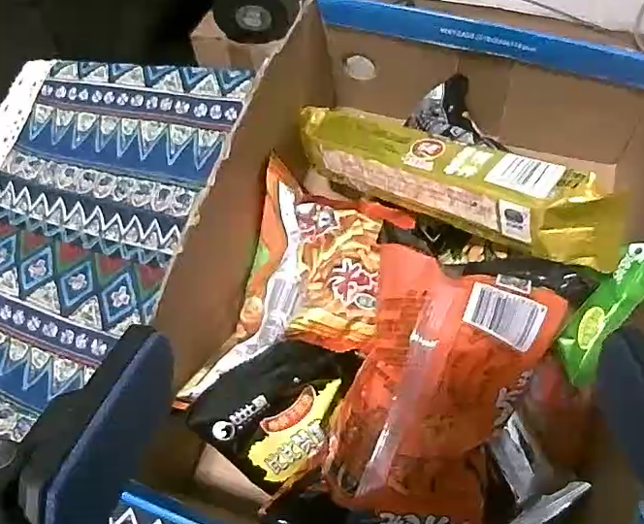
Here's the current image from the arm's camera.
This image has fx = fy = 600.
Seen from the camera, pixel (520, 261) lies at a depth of 25.9 centimeters.
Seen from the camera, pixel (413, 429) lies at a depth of 22.2 centimeters.
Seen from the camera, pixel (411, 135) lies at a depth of 31.3 centimeters.
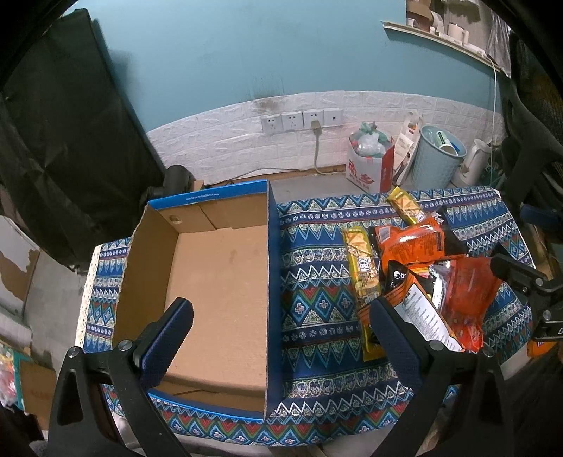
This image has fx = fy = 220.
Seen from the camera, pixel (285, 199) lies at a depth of 96.5 centimeters.
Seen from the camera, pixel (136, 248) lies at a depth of 29.9 centimeters.
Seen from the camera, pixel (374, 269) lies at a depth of 30.8 centimeters.
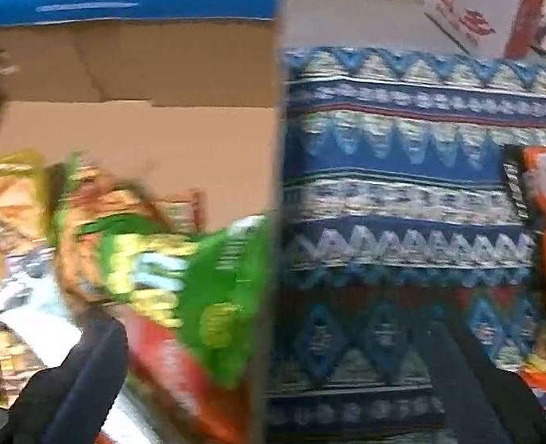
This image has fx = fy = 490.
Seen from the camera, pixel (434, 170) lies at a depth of 31.9 centimeters.
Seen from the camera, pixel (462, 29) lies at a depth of 76.8 centimeters.
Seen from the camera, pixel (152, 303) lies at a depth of 19.9 centimeters.
